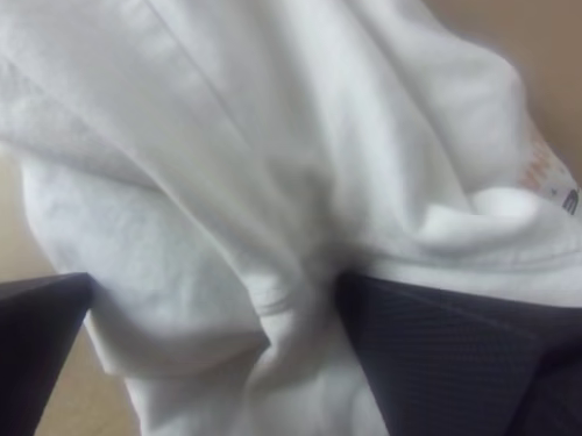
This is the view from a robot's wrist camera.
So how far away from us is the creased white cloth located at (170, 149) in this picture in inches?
About 3.4 inches from the camera.
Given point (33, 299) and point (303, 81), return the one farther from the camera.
The farther one is point (303, 81).
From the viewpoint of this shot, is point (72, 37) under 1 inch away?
Nope
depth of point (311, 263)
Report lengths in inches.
About 3.9 inches from the camera.
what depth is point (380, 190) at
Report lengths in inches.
I'd estimate 3.6 inches.
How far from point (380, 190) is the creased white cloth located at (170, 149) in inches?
Somewhere around 1.9 inches.
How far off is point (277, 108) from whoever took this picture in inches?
It's roughly 3.6 inches from the lens.
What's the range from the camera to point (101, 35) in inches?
That's 3.4 inches.
